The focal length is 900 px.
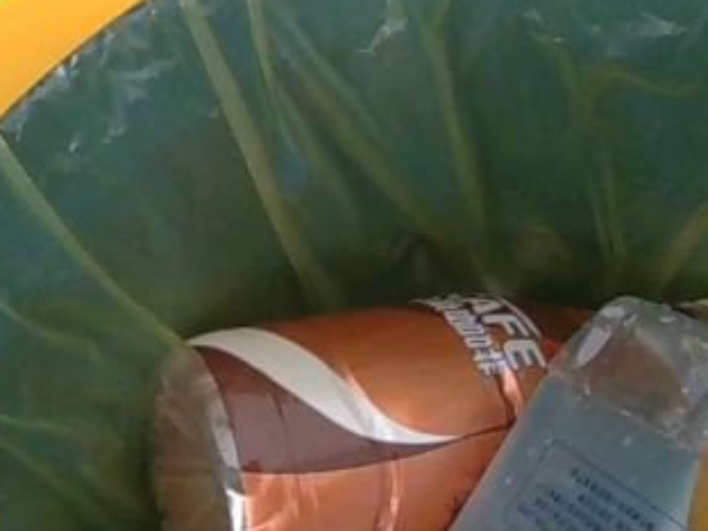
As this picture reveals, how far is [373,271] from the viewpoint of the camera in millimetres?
220

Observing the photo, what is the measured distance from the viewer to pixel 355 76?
6.87 inches

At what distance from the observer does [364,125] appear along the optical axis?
185 millimetres

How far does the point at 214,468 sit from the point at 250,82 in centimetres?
7.0

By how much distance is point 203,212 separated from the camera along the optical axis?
0.176 metres

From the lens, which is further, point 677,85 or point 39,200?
point 677,85

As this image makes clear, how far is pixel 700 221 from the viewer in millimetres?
218

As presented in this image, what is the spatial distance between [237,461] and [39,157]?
0.206ft

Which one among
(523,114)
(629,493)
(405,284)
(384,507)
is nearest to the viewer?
(629,493)

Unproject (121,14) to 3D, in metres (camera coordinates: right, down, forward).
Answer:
(-0.038, -0.041, 0.143)

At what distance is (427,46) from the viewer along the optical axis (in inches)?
6.86

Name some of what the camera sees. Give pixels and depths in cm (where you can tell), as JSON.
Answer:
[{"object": "brown bottle", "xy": [336, 445], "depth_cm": 16.7}, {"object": "clear bottle", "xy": [586, 527]}]

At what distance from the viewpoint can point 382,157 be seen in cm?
19.4

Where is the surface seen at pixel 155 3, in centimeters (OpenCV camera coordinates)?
(-3.3, -4.4, 14.5)

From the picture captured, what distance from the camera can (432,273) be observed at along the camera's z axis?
0.763 feet

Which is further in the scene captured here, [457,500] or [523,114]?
[523,114]
